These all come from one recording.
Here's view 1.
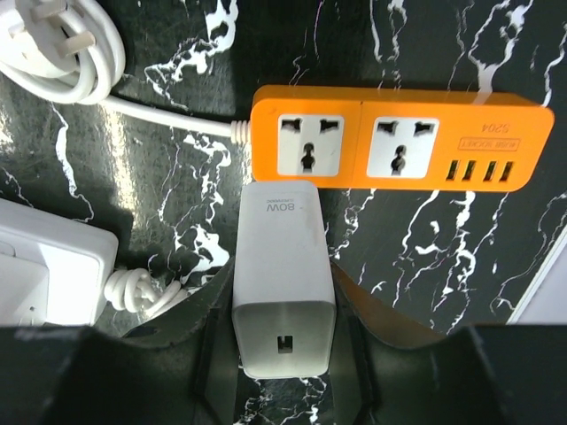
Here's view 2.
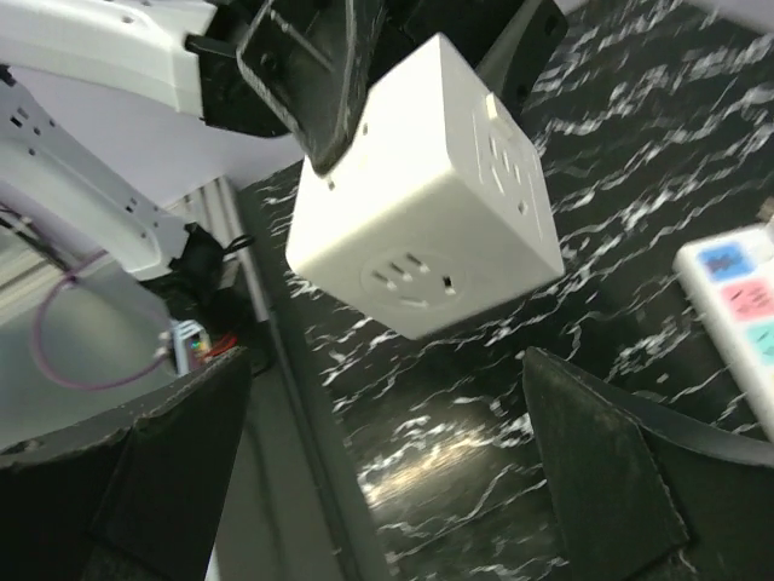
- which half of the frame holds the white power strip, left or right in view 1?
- left
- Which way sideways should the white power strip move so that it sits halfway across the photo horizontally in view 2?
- left
